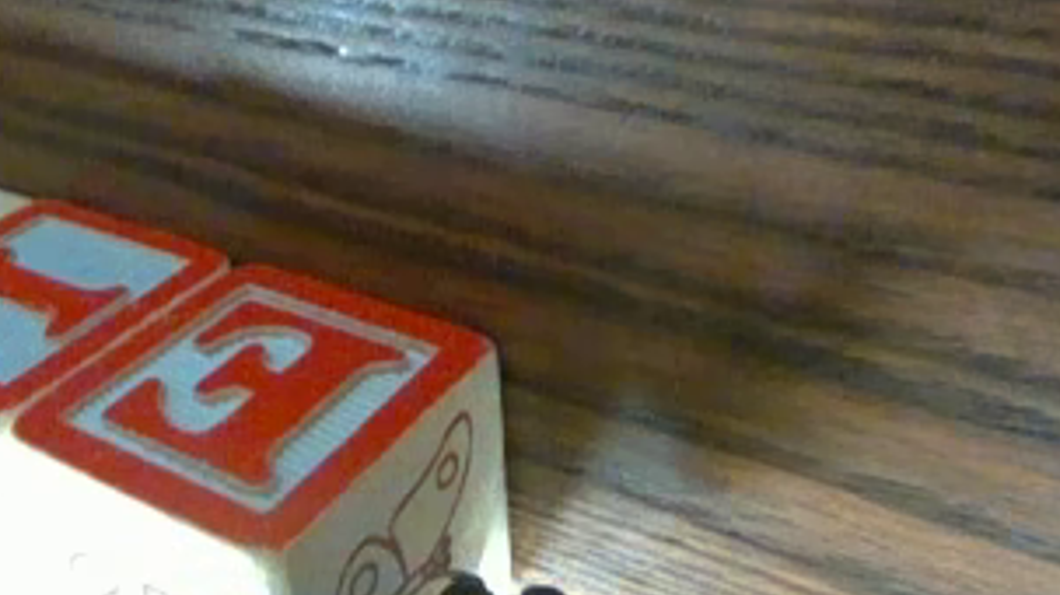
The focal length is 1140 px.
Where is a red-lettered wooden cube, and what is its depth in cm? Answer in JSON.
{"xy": [278, 432], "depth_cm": 9.0}
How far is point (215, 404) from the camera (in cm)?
9.3
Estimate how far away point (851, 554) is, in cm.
8.9
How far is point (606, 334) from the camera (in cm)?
9.2
